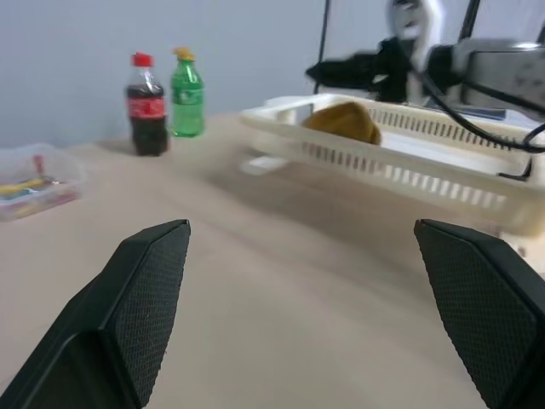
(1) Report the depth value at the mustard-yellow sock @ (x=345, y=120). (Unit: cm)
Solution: About 38.5 cm.
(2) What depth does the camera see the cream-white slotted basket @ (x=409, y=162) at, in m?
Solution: About 0.317 m.
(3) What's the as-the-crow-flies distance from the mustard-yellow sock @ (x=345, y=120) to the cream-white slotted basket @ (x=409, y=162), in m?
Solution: About 0.100 m.
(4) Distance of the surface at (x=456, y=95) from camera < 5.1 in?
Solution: Nope.
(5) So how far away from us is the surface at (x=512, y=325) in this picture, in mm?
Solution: About 61 mm.
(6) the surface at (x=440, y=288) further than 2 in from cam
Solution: Yep.
